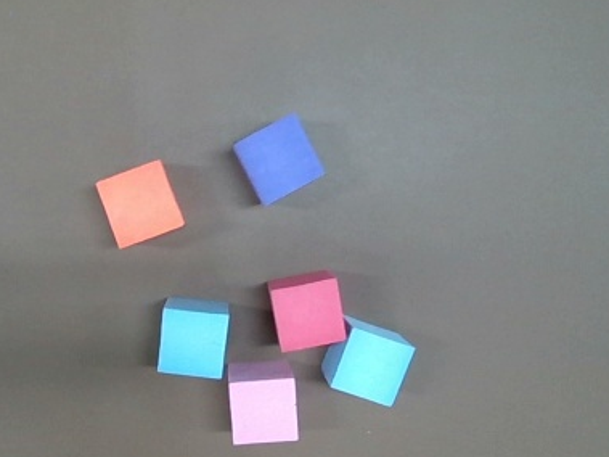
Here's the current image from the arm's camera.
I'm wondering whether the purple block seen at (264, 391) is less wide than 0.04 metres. no
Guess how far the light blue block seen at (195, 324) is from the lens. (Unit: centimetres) 55.7 centimetres
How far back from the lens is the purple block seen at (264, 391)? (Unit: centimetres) 56.7 centimetres
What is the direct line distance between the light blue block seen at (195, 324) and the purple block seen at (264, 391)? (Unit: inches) 3.5 inches
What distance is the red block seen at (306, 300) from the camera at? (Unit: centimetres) 55.7 centimetres
